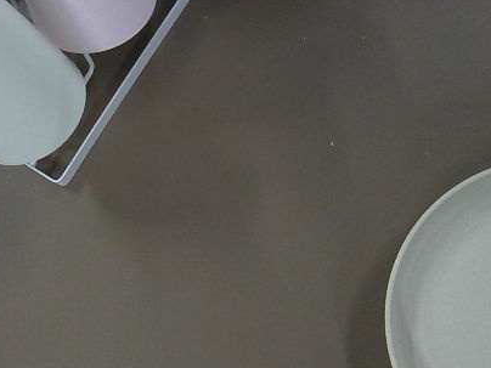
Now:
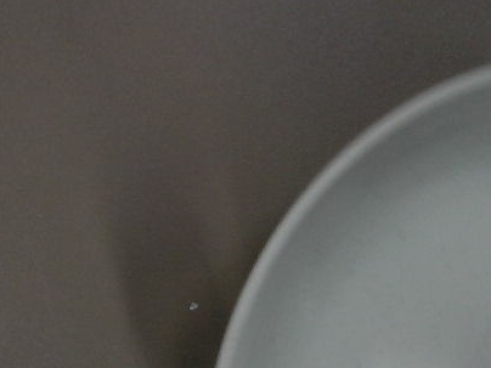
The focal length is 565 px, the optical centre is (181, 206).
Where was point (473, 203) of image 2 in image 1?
out of view
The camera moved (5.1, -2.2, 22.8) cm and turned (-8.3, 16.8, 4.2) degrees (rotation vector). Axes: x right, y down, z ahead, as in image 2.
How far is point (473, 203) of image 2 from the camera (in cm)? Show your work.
Match in image 1: out of view, so can't triangulate
Depth ~ 16.2 cm
